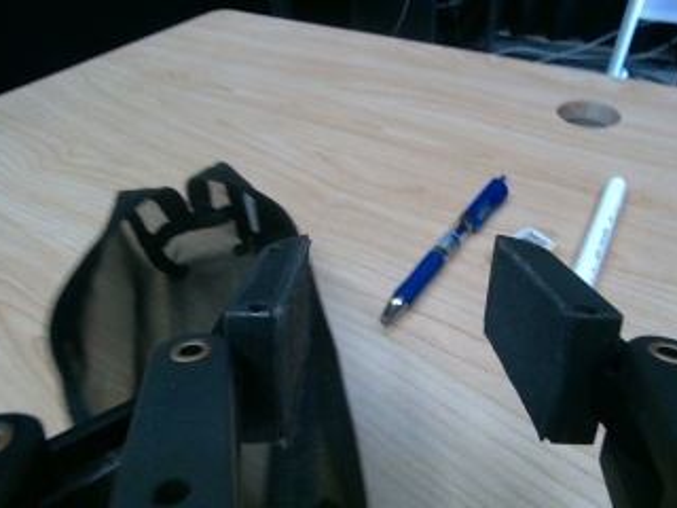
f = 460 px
<question>Of the two, the blue pen located at column 447, row 248 and the spot at column 218, row 388, which one is farther back?</question>
<answer>the blue pen located at column 447, row 248</answer>
<question>closer one? the spot at column 513, row 398 / the spot at column 284, row 248</question>
<answer>the spot at column 284, row 248</answer>
<question>Estimate the distance between the camera and the spot at column 138, row 210. Roughly is fine.</question>
<answer>approx. 229 millimetres</answer>
<question>Based on this photo, what's the distance between the spot at column 500, row 39 and the blue pen located at column 447, row 248? Roughly is fine.</question>
<answer>approx. 2047 millimetres</answer>
